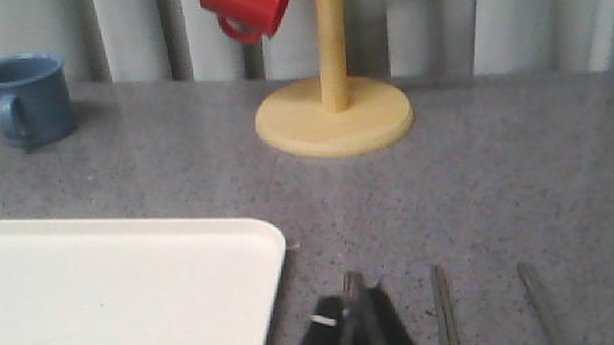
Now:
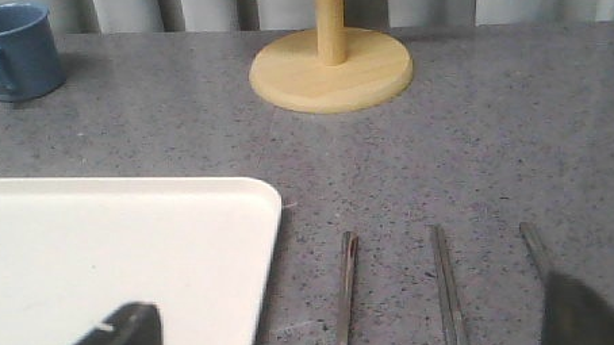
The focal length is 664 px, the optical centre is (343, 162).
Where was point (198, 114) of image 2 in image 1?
[204, 158]
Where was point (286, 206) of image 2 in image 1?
[289, 247]
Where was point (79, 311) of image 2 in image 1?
out of view
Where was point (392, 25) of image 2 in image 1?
[393, 74]
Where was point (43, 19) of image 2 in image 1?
[58, 70]
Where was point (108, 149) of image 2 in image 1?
[117, 192]
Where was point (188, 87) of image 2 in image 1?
[195, 133]
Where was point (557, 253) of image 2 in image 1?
[555, 293]
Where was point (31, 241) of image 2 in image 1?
[41, 280]
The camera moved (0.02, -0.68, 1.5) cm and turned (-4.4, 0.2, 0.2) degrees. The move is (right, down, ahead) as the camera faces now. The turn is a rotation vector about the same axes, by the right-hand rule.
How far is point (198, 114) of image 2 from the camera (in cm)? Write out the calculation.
Same point in image 1: (204, 158)
Lens distortion: small
With the camera's turn undone = (204, 158) rotated by (4.4, -0.2, -0.2) degrees = (201, 107)
Disparity in y = 107 − 114 = -7 px, too small to triangulate
Estimated depth ≈ 56.0 cm
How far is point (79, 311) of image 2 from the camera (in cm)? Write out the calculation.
Same point in image 1: out of view, so can't triangulate
Estimated depth ≈ 38.2 cm
